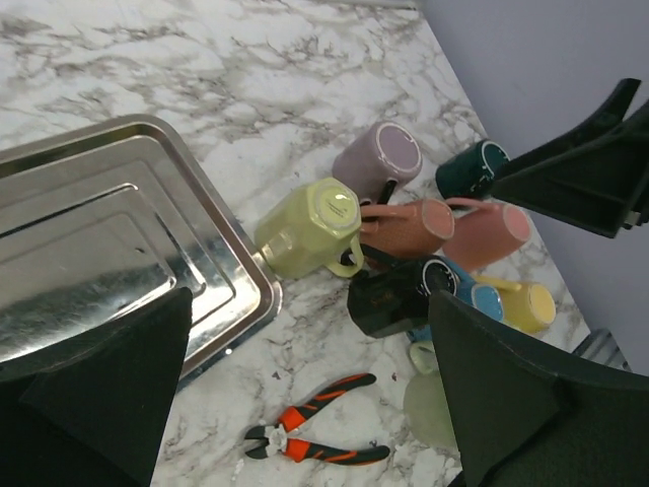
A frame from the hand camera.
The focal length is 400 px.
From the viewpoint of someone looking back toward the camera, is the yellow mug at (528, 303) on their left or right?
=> left
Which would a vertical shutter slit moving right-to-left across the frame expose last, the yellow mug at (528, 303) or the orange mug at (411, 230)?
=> the orange mug
